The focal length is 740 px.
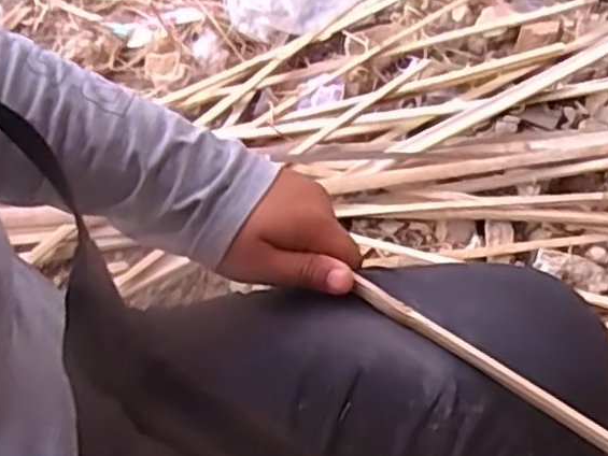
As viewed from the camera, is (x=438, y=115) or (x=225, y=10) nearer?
(x=438, y=115)

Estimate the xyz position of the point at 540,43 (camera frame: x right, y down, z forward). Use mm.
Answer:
(349, -272, 1093)

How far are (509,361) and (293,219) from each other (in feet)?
0.492

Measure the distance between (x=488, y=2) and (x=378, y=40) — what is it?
208 mm

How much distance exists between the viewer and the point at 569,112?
1.047m

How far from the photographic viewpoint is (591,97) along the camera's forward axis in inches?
41.08

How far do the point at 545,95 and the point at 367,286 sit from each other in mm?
699

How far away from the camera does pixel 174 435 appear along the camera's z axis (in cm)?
26.3

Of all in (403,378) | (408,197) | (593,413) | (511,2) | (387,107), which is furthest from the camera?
(511,2)

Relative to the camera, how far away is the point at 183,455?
263 mm

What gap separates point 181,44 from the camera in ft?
3.554

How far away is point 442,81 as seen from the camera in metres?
1.047

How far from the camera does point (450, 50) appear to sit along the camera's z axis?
3.617ft

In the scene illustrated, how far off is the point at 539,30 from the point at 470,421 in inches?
33.08

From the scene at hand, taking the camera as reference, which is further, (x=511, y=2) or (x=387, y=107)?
(x=511, y=2)

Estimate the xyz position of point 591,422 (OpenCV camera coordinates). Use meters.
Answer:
(0.146, 0.098, 0.368)

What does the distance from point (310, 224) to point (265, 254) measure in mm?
34

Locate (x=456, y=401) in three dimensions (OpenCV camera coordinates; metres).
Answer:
(0.085, 0.096, 0.405)

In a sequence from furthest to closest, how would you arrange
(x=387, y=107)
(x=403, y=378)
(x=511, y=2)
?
1. (x=511, y=2)
2. (x=387, y=107)
3. (x=403, y=378)

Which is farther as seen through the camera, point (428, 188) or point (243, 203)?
point (428, 188)

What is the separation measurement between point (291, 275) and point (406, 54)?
719 millimetres

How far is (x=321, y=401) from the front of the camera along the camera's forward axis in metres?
0.416

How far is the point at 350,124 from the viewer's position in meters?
1.010
